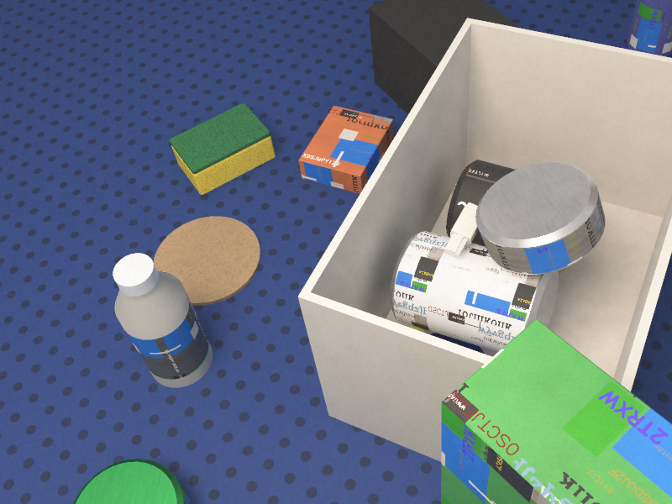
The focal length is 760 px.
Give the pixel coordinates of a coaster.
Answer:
(210, 258)

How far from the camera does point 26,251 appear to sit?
75.4 cm

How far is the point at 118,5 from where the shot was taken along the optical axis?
100.0 centimetres

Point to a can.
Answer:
(467, 293)

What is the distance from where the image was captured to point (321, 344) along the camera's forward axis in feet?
1.693

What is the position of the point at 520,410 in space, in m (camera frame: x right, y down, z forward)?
(0.075, 0.064, 0.309)

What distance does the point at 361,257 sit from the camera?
21.62 inches

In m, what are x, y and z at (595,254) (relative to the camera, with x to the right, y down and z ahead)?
(0.230, 0.002, 0.675)

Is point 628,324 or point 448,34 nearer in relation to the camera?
point 628,324

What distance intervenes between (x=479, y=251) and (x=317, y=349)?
14.2 centimetres

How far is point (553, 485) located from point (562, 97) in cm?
42.8

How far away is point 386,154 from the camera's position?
545 mm

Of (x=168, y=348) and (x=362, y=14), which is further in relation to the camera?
(x=362, y=14)

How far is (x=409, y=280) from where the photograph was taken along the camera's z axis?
0.566 metres

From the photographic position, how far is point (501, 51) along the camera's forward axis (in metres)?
0.633

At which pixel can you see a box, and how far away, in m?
(347,149), 0.754 m

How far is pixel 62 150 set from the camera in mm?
839

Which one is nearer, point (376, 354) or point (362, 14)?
point (376, 354)

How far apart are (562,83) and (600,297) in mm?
183

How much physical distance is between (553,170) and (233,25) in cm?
54.0

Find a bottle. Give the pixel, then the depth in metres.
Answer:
(160, 322), 0.570 metres
